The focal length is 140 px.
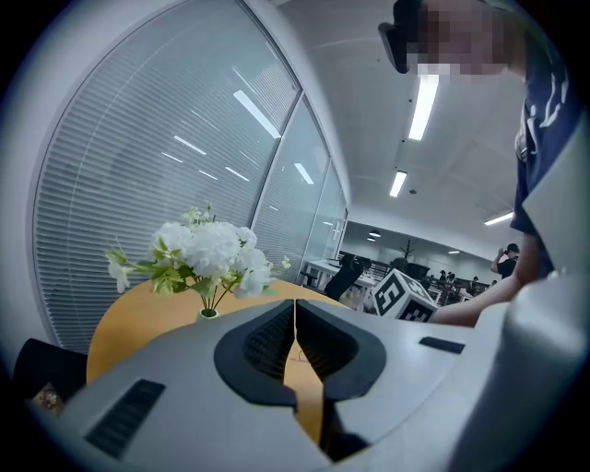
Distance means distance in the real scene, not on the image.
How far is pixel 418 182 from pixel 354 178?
1.88m

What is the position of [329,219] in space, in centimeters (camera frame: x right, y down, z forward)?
(65.7, -27.3, 258.9)

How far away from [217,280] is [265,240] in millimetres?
1020

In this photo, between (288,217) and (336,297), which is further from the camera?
(336,297)

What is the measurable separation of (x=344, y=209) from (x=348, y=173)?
948 mm

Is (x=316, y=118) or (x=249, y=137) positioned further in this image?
(x=316, y=118)

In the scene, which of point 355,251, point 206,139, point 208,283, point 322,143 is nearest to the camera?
point 208,283

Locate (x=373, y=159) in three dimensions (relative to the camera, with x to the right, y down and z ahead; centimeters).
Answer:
(194.1, -183.3, 292.6)

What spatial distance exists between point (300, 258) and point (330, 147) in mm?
1610

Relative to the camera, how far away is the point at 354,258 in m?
1.45

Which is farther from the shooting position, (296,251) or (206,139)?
(296,251)

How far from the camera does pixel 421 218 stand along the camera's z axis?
3383mm

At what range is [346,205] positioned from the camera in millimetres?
3691

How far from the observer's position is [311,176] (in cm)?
150.1

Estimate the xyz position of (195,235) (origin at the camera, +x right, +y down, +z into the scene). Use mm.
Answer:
(-88, 1, 109)

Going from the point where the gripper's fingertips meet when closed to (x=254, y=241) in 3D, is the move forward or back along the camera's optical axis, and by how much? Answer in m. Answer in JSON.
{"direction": "forward", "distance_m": 0.110}

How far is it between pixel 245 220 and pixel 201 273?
2.757ft

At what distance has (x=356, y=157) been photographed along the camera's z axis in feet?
9.97

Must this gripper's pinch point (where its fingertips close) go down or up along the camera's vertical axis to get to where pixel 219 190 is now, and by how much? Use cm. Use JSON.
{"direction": "up", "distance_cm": 28.8}

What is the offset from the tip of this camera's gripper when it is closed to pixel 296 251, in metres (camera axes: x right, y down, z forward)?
(0.010, 0.154, 1.568)

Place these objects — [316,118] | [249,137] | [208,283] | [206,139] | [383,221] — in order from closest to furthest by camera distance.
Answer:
[208,283] < [206,139] < [249,137] < [316,118] < [383,221]

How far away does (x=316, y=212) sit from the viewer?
1.91 m

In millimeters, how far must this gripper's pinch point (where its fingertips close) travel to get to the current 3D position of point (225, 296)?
512

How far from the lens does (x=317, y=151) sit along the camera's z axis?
1484mm

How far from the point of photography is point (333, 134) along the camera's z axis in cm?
171.8

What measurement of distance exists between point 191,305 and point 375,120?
3291 mm

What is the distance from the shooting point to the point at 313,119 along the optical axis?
1210 mm
